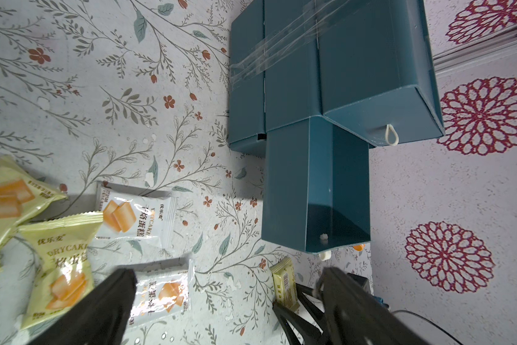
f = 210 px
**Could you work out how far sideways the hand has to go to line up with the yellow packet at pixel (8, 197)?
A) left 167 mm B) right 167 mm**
A) left 167 mm

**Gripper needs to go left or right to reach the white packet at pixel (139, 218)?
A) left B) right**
A) left

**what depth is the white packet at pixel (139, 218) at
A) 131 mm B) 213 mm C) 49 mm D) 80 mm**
B) 213 mm

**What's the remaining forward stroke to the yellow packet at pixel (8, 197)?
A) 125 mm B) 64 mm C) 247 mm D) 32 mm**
B) 64 mm

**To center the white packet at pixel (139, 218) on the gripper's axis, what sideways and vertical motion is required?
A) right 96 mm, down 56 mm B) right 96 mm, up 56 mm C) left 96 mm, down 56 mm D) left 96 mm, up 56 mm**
C) left 96 mm, down 56 mm

